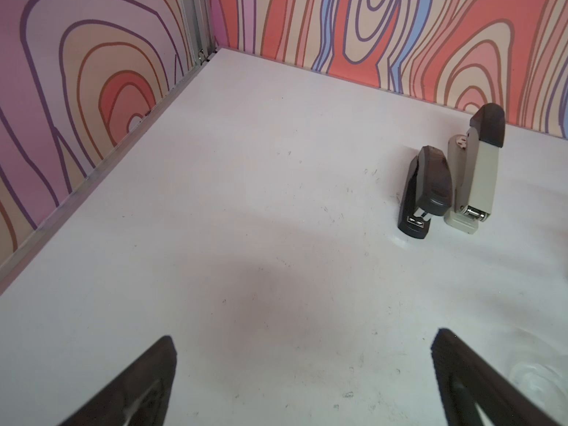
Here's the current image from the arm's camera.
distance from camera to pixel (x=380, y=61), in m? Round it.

It's about 0.39 meters away.

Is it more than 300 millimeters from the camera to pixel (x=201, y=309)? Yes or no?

No.

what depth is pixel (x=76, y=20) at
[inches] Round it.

Roughly 10 inches from the viewpoint.

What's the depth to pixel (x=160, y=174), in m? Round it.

0.27 meters from the camera.

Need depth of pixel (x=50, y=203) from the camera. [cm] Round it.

Depth: 28 centimeters.

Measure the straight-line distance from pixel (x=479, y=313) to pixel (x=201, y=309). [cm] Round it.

I'd say 24 centimeters.

